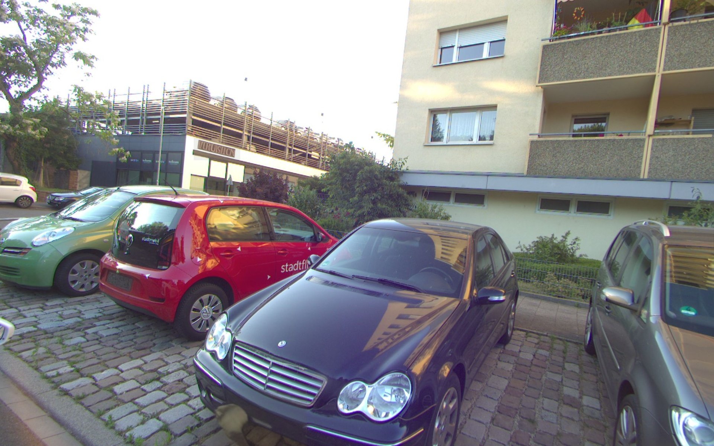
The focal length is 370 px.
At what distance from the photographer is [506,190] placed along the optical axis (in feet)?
36.8

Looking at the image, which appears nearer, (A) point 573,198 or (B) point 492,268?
(B) point 492,268

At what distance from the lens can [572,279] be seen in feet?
27.5

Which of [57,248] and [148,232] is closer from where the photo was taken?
[148,232]

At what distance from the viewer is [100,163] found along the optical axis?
33.5m

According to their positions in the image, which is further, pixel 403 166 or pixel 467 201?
pixel 403 166

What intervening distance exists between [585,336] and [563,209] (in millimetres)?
6947

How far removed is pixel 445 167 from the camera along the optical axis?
1294cm

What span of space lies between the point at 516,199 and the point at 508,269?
8501 mm

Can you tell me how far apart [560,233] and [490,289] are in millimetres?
9550

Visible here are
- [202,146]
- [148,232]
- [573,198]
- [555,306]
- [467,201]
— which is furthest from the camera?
[202,146]

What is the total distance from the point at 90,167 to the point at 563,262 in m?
40.0

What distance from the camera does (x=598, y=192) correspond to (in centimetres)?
982

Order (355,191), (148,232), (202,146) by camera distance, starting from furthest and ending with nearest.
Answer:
(202,146) → (355,191) → (148,232)

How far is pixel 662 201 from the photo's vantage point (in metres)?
9.71

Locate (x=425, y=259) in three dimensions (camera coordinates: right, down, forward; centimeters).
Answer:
(92, 35, 504)

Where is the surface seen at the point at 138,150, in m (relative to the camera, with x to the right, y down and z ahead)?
(-18.36, -6.63, 30.55)

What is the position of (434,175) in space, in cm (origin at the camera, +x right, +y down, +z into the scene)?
(257, -188, 1242)

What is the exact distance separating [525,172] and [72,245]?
37.1 ft

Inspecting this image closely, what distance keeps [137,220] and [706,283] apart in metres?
6.25

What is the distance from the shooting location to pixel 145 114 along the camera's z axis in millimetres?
30300

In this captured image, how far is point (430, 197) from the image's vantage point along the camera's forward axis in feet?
44.1

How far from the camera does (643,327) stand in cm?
240
